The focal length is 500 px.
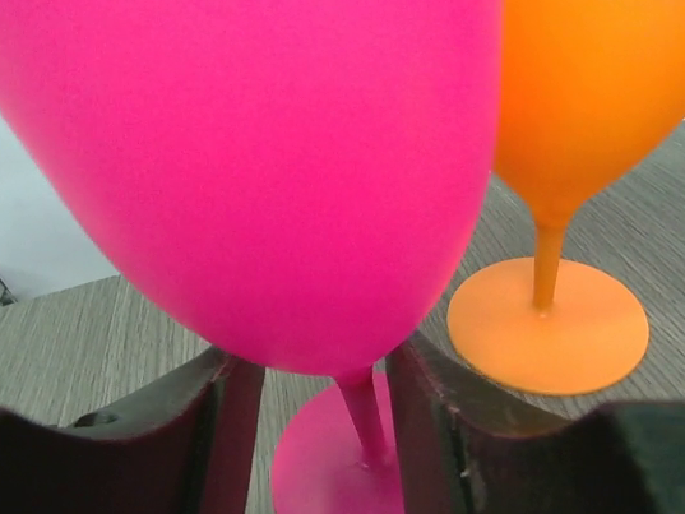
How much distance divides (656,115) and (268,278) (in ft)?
0.345

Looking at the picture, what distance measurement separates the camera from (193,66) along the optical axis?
0.171 ft

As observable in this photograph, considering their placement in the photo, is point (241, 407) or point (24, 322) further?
point (24, 322)

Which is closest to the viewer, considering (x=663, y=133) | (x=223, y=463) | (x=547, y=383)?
(x=223, y=463)

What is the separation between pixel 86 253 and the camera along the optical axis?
0.347 metres

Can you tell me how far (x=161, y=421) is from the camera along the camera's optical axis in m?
0.070

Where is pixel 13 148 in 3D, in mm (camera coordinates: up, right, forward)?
(66, -201, 300)

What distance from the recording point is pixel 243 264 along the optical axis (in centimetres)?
7.1

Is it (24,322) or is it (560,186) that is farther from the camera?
(24,322)

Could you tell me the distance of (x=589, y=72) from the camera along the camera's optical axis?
0.371 ft

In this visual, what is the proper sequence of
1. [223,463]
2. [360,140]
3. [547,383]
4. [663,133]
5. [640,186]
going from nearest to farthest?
[360,140]
[223,463]
[663,133]
[547,383]
[640,186]

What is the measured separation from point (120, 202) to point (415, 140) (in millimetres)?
39

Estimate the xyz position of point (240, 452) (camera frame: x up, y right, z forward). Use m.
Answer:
(-0.044, -0.023, 0.110)

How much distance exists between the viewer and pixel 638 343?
18.3 centimetres

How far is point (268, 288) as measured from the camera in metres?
0.075

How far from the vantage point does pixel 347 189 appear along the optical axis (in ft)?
0.219

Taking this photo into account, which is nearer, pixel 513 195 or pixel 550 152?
pixel 550 152

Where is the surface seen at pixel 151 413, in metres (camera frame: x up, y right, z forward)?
(-0.024, -0.029, 0.075)

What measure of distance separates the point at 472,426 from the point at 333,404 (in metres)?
0.125

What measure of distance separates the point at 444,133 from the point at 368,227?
1.7 cm

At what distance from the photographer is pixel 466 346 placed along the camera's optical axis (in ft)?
0.652

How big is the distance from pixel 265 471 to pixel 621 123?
0.152 m
